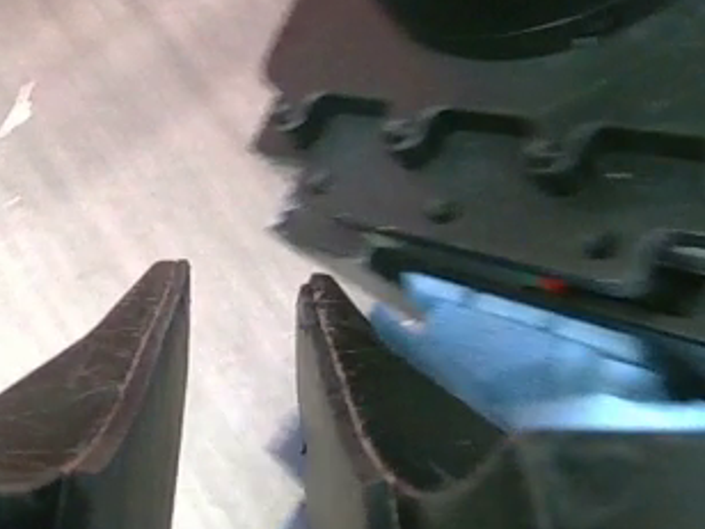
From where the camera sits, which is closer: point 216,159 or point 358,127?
point 358,127

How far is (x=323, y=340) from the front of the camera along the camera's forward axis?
111 millimetres

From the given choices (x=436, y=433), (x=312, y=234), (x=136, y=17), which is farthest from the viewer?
(x=136, y=17)

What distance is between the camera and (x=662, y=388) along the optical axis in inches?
4.46

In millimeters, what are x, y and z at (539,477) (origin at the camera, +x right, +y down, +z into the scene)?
(8, 9, 40)

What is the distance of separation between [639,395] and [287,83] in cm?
6.2

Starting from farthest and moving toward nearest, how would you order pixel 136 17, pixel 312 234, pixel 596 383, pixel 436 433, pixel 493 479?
pixel 136 17 → pixel 312 234 → pixel 596 383 → pixel 436 433 → pixel 493 479

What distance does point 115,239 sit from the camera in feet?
1.041

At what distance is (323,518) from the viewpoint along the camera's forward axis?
0.107m

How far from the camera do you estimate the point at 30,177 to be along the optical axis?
32.5 cm

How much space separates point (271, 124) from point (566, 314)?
48 millimetres

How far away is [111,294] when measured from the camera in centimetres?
31.3

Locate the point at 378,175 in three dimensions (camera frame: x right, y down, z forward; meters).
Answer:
(0.003, -0.012, 0.118)

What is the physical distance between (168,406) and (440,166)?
5.3 cm

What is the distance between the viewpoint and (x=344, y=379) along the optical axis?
97 mm

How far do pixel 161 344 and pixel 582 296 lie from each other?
0.051 m

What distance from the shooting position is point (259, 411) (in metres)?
0.301

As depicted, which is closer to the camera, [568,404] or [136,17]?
[568,404]

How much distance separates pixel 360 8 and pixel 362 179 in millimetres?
25

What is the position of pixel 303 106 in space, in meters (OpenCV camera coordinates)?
(-0.007, -0.022, 0.124)

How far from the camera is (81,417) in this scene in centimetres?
8.4

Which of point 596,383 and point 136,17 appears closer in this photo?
point 596,383

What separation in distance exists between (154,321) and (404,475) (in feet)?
0.182
